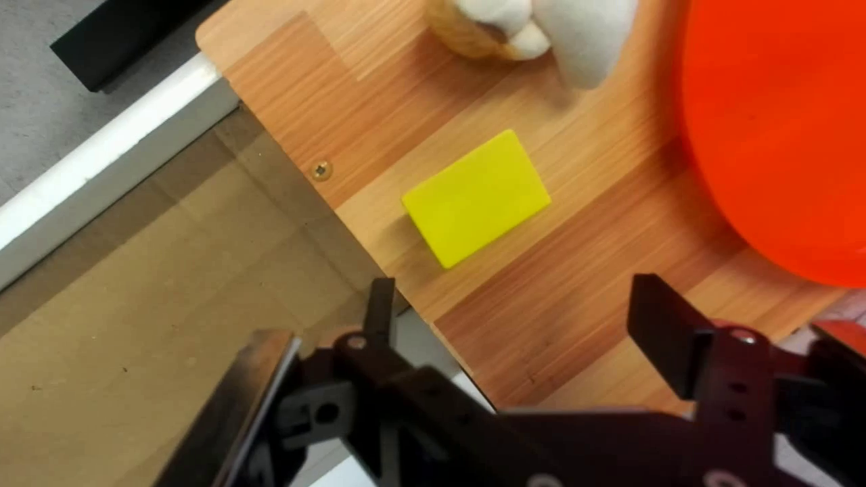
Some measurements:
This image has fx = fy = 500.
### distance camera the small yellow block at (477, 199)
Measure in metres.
0.148 metres or so.

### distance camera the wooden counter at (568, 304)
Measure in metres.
0.196 metres or so.

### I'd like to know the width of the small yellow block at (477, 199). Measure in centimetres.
2.6 centimetres wide.

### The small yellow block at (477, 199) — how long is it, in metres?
Maybe 0.039 metres.

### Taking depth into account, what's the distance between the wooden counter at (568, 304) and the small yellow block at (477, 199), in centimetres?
About 7.3 centimetres, straight-line.

